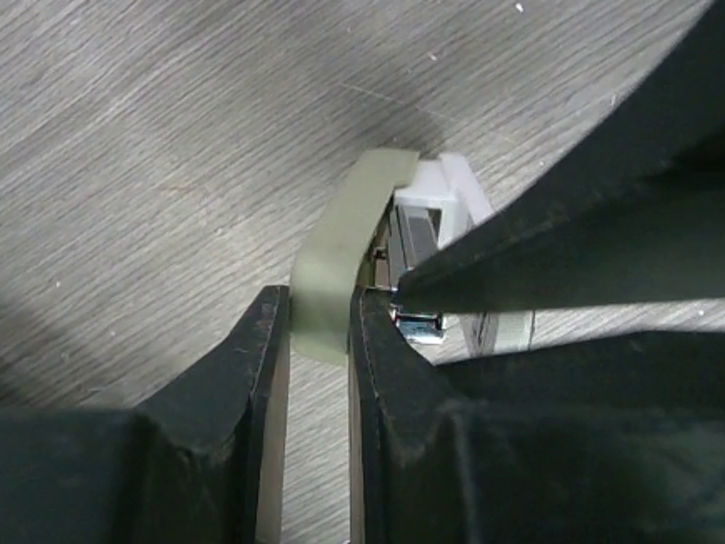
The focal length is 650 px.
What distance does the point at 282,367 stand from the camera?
108 mm

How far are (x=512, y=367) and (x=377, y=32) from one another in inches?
6.46

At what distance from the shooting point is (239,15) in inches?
8.90

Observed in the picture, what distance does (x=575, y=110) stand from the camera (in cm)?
24.5

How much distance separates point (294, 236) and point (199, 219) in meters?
0.038

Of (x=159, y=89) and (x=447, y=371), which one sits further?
(x=159, y=89)

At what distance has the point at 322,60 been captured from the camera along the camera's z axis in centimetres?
23.4

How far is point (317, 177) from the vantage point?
250 mm

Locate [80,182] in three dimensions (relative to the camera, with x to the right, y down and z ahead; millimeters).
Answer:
(-110, -35, 247)

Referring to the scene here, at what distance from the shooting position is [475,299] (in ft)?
0.433

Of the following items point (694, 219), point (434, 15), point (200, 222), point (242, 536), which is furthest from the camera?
point (200, 222)

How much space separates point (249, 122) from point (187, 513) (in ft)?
0.675

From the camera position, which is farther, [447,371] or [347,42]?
[347,42]

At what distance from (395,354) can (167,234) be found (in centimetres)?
17.8

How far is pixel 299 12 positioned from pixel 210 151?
6.1cm

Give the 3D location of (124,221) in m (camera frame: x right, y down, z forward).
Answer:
(-0.095, -0.020, 0.254)

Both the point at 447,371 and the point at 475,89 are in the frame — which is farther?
the point at 475,89

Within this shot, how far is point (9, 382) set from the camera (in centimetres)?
28.0

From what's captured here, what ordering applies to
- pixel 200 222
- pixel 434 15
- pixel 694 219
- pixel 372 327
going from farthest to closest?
pixel 200 222 > pixel 434 15 > pixel 372 327 > pixel 694 219

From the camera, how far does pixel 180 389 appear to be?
8.7 cm

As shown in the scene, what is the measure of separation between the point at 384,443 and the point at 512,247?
0.056 meters

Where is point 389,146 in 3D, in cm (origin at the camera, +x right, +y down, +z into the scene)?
(1.0, -4.8, 24.7)

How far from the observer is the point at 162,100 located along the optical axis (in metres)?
0.237
